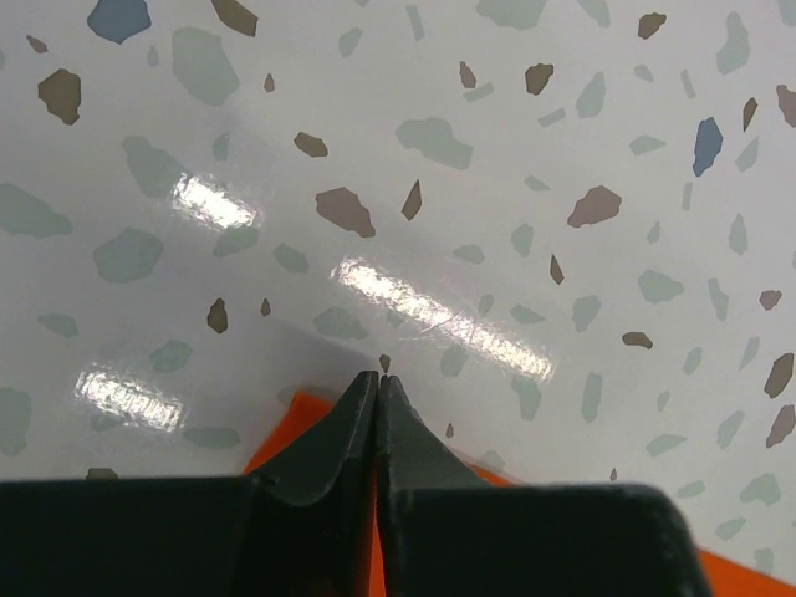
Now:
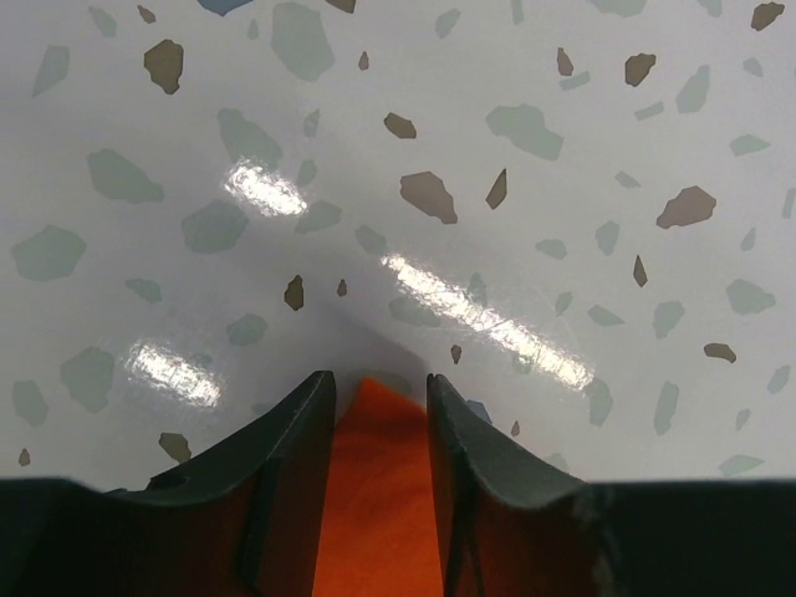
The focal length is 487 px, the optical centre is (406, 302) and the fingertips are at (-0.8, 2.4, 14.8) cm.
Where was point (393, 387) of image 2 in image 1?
[325, 400]
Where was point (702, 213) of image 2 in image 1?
[609, 210]
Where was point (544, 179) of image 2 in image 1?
[457, 188]
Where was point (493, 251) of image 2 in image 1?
[413, 261]
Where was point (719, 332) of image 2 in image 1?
[635, 321]
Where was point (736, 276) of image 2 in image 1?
[646, 268]
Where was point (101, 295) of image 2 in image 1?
[11, 334]
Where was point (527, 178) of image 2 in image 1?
[441, 188]
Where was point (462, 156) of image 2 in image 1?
[374, 170]
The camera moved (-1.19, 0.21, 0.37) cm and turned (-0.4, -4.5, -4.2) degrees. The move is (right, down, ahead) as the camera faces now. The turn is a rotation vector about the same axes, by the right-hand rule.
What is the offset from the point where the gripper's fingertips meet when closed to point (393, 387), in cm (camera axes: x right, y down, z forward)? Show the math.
Same point in image 1: (325, 400)
Lens distortion: small
Corrected for the turn = (325, 400) rotated by (0.4, 4.5, 4.2) degrees = (357, 391)
Parallax in x = 357 - 393 = -36 px
Pixels from centre = 357 - 406 = -49 px
Depth = (focal length * move right - pixels from centre * move ahead) / parallax = (487 * (-1.19) - (-49) * 0.37) / (-36) = (-579.53 - (-18.13)) / (-36) = -561.4 / (-36) = 15.6 cm
Right of the camera = (x - centre x) * depth / focal length = (393 - 406) * 15.6 / 487 = -0.4 cm
Down from the camera = (y - centre y) * depth / focal length = (387 - 302) * 15.6 / 487 = 2.7 cm
From the fingertips = (right, down, depth) - fingertips = (-0.4, 2.7, 15.6) - (-0.8, 2.4, 14.8) = (0.4, 0.3, 0.8) cm
Would closing now pinch that exact spot? yes
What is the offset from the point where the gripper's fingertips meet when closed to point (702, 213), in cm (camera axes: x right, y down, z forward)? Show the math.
Same point in image 1: (609, 210)
Lens distortion: small
Corrected for the turn = (609, 210) rotated by (0.4, 4.5, 4.2) degrees = (662, 220)
Parallax in x = 662 - 702 = -40 px
Pixels from centre = 662 - 406 = 256 px
Depth = (focal length * move right - pixels from centre * move ahead) / parallax = (487 * (-1.19) - 256 * 0.37) / (-40) = (-579.53 - 94.72) / (-40) = -674.25 / (-40) = 16.9 cm
Right of the camera = (x - centre x) * depth / focal length = (702 - 406) * 16.9 / 487 = 10.3 cm
Down from the camera = (y - centre y) * depth / focal length = (213 - 302) * 16.9 / 487 = -3.1 cm
From the fingertips = (right, down, depth) - fingertips = (10.3, -3.1, 16.9) - (-0.8, 2.4, 14.8) = (11.1, -5.5, 2.1) cm
Would closing now pinch that exact spot? no
